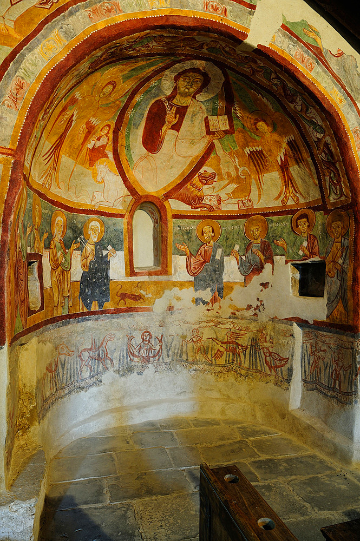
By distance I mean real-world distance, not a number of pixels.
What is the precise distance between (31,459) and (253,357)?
4300 mm

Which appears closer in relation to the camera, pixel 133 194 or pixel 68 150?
pixel 68 150

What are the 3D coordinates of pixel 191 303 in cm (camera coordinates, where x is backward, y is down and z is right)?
(-757, 65, 24)

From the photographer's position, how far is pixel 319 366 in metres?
6.13

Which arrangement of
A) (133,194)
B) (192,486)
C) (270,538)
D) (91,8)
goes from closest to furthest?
(270,538)
(91,8)
(192,486)
(133,194)

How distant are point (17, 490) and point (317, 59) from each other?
5.96 metres

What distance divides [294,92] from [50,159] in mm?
3493

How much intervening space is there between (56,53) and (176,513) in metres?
5.15

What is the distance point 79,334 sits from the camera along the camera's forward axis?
6.47 metres

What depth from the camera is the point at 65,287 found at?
6148 millimetres

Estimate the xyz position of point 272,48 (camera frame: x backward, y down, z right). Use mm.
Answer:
(-4578, -2656, 1109)

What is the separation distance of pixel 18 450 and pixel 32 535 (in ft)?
3.26

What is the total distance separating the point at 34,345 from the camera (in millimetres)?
4824

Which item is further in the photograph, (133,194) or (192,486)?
(133,194)

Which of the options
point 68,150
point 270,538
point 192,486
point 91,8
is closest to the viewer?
point 270,538

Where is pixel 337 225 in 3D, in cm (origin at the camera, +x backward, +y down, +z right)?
(-571, -68, 235)

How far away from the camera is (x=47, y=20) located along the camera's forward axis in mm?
3725

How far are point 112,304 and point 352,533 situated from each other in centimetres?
519

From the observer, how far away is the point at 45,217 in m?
5.46

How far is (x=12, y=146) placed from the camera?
3.77 metres

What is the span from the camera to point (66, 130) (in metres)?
5.51

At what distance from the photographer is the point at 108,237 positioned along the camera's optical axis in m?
6.86

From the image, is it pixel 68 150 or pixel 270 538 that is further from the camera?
pixel 68 150
